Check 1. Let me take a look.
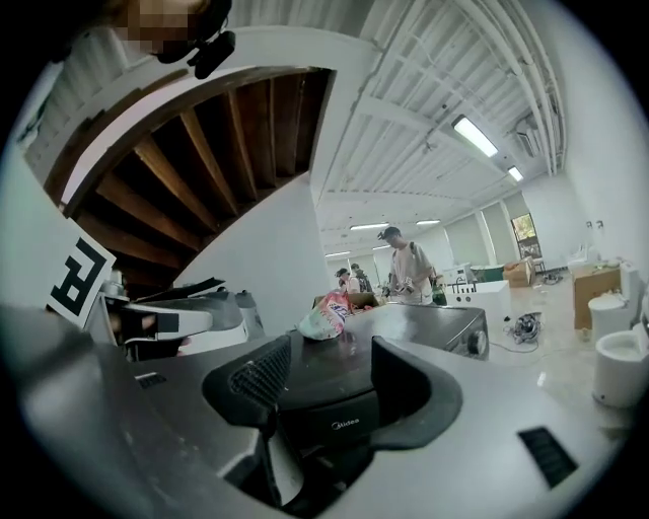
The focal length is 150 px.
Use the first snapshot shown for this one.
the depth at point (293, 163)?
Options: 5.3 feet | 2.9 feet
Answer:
5.3 feet
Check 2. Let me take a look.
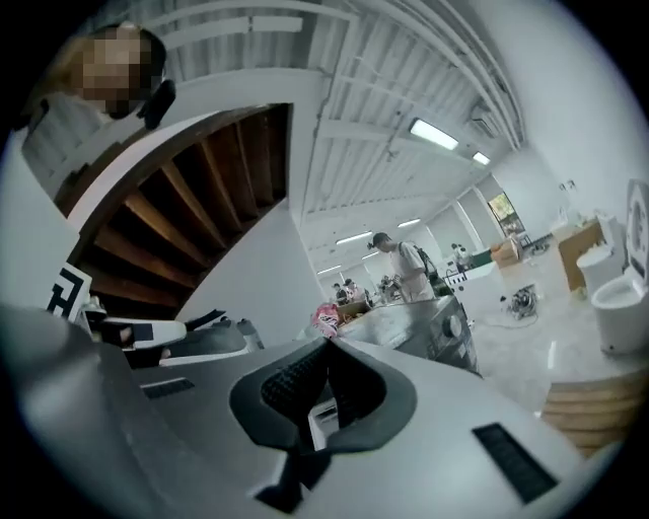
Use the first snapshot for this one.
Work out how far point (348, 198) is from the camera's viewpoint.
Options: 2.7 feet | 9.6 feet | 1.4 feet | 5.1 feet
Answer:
9.6 feet
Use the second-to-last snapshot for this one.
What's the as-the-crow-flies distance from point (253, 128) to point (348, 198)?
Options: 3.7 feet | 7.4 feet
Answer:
7.4 feet
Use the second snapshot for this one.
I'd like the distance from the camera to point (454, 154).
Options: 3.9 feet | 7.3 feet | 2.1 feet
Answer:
7.3 feet
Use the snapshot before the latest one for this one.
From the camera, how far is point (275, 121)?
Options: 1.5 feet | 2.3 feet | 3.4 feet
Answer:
3.4 feet
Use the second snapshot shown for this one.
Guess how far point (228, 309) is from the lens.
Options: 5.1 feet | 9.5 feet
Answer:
5.1 feet
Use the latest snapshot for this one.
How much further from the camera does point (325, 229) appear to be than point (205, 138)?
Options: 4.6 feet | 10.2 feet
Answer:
10.2 feet
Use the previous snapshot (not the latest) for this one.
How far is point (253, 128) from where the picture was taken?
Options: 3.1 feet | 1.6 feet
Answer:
3.1 feet
